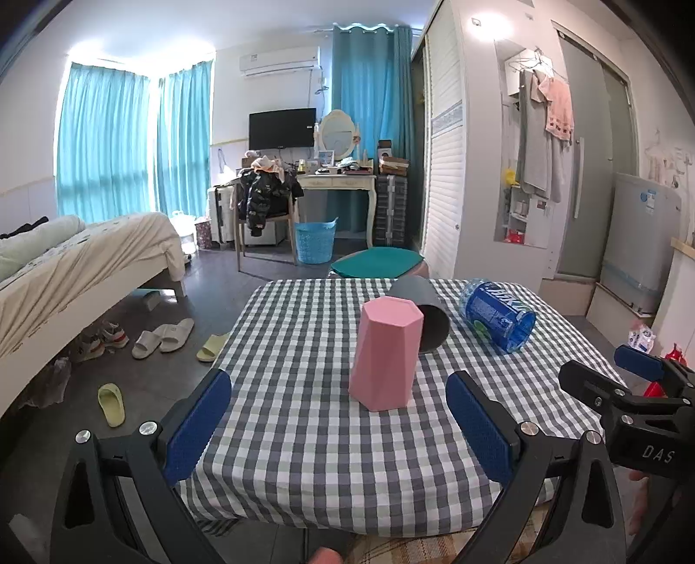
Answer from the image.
Operator: Looking at this photo, what's the depth of the spot at pixel x=513, y=183? Tell me briefly.
Robot: 3.5 ft.
Operator: how far away is the spot at pixel x=243, y=99 from the camera in this shot
Tell me briefly.
Robot: Maybe 7.4 ft.
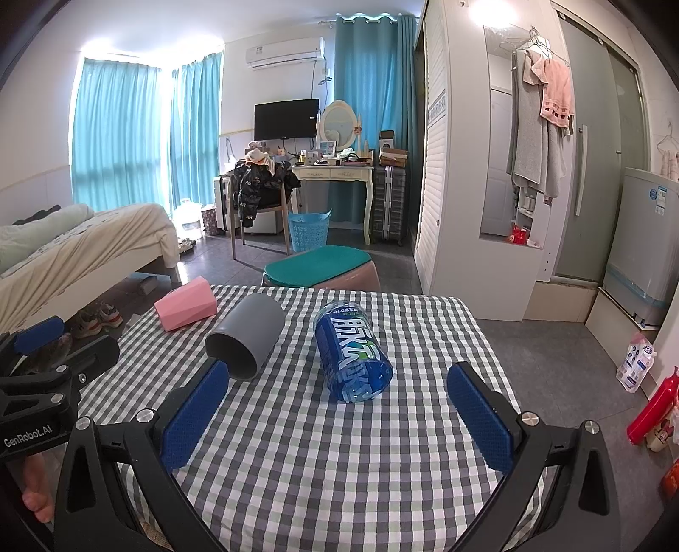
Operator: Looking at this photo, what's the depth of the spot at pixel x=184, y=417? Tell me briefly.
Robot: 0.2 ft.
Operator: how far away is the spot at pixel x=535, y=295 from the camera in this shot
Tell me briefly.
Robot: Maybe 3.9 ft.
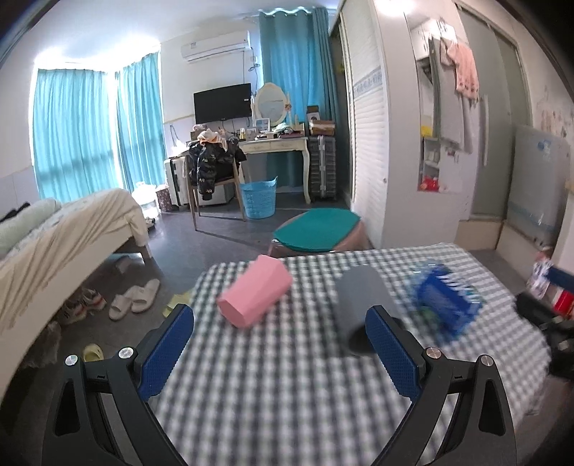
Operator: Looking at this photo, what's the depth of the spot at pixel x=275, y=352? Tell me briefly.
Robot: 0.8 ft.
Operator: how far away is the spot at pixel x=102, y=227 from the camera in this shot
Tell me briefly.
Robot: Maybe 3.3 ft.
